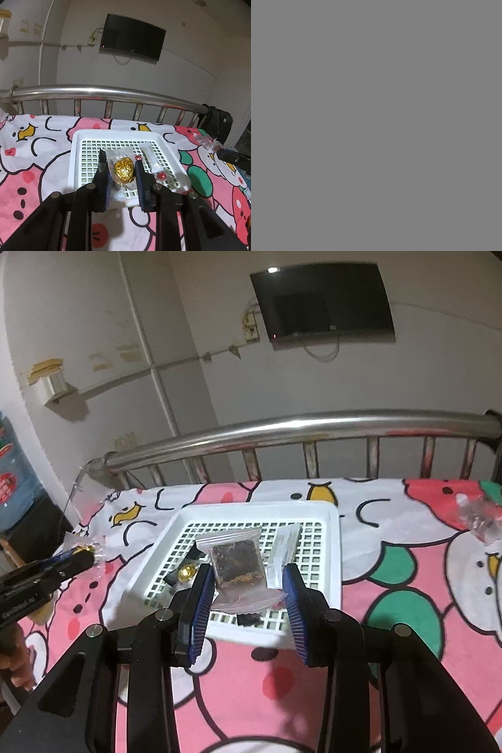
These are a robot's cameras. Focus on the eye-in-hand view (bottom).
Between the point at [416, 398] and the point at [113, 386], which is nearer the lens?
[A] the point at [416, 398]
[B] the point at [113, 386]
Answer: [B]
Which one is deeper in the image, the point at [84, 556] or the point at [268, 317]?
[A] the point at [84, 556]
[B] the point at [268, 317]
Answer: [B]
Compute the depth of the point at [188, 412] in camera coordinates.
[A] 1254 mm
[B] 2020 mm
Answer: [A]
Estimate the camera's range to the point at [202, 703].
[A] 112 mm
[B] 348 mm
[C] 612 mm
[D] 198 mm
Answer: [D]
